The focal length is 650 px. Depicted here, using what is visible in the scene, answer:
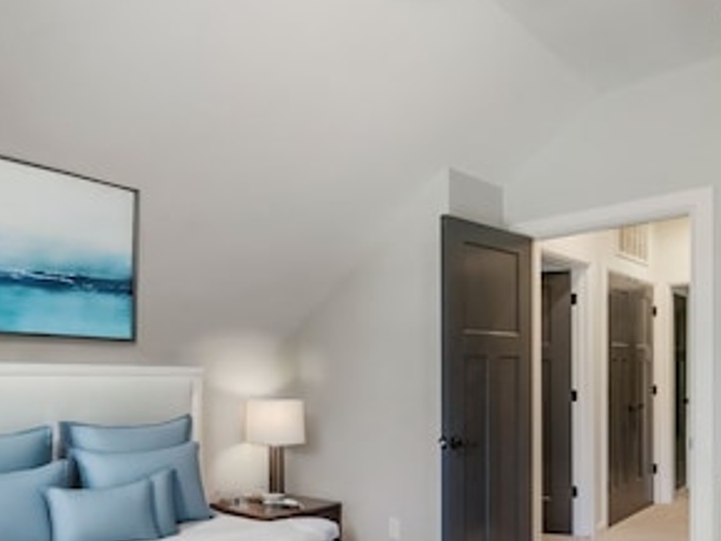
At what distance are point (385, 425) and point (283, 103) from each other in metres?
1.90

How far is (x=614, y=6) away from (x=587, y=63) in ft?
1.67

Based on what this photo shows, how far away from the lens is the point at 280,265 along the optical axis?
3.66m

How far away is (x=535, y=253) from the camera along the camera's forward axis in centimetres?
405

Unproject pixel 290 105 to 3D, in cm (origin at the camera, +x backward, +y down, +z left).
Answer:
(-290, -70, 32)

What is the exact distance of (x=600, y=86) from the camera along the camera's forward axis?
374 centimetres

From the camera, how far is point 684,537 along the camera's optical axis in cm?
486

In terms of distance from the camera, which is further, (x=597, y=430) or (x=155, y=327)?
(x=597, y=430)

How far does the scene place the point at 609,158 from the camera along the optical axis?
147 inches

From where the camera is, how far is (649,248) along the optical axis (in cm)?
630

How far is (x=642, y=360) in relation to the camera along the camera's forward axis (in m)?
5.95

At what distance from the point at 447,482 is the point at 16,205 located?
93.5 inches

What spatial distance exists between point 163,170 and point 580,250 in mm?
3286

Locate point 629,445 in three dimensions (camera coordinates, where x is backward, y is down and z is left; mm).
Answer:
(-5610, 1524, -2284)

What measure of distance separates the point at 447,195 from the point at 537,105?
2.18ft

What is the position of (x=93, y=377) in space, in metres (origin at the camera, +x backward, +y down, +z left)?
(-3.09, 0.54, 1.34)

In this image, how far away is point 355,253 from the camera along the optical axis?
391 centimetres

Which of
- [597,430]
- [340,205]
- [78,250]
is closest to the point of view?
[78,250]

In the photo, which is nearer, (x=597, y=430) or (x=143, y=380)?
(x=143, y=380)

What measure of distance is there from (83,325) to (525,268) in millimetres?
2479

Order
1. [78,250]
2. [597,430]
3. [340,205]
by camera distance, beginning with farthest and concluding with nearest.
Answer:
[597,430] > [340,205] > [78,250]

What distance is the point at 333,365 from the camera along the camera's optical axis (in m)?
4.02

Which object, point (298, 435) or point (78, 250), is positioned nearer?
point (78, 250)
